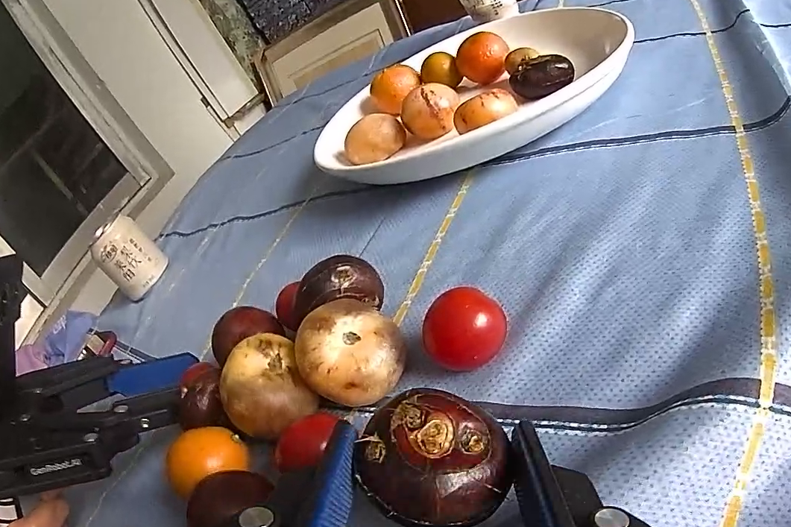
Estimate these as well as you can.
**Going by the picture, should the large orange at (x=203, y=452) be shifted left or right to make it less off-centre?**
Right

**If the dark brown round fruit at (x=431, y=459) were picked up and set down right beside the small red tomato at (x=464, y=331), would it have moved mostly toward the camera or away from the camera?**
Away from the camera

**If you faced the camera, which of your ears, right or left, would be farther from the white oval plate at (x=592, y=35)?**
Right

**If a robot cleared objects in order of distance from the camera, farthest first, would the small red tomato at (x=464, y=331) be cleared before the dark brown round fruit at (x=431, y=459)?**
Yes

